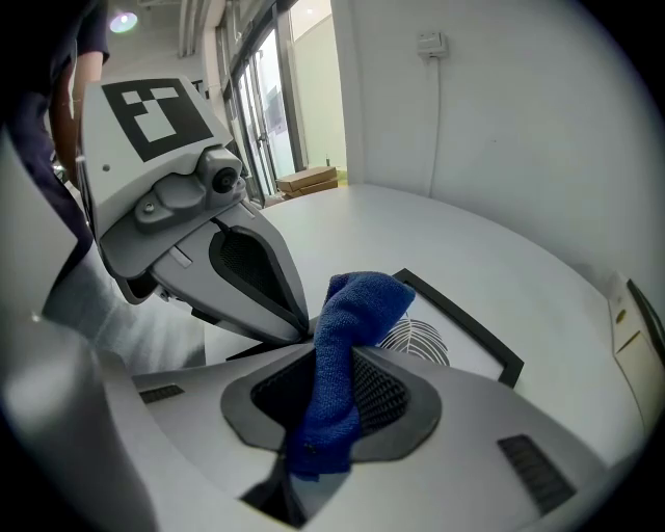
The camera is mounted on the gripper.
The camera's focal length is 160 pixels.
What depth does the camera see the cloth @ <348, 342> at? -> Estimated at 10.1 cm.
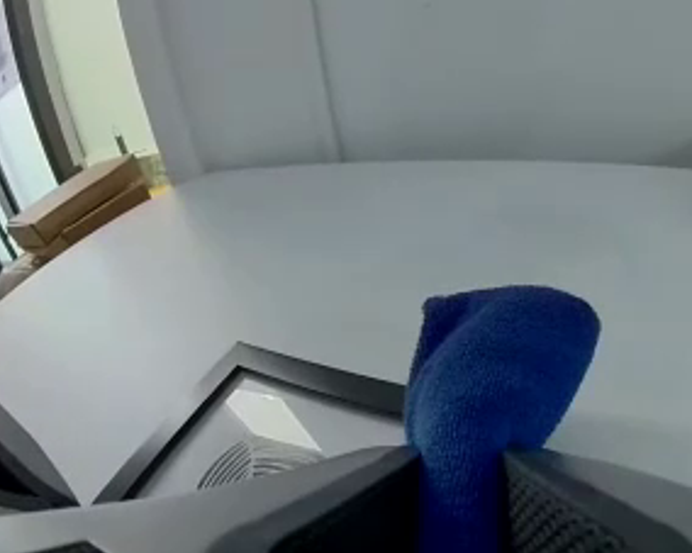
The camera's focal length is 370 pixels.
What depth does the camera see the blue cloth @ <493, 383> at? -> Estimated at 10.0 cm.
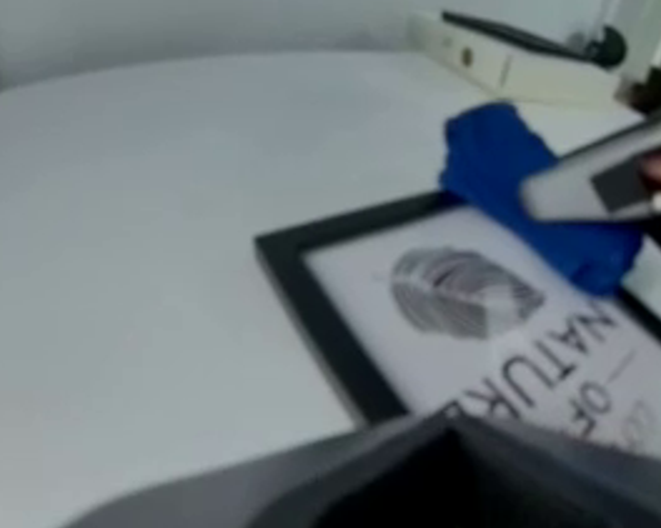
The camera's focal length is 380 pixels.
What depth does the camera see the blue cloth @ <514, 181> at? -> Estimated at 17.7 cm.
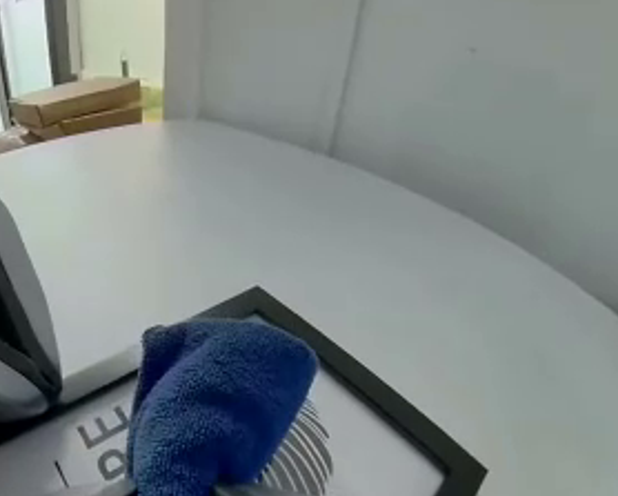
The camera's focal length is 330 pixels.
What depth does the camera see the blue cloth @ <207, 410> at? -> Estimated at 9.7 cm.
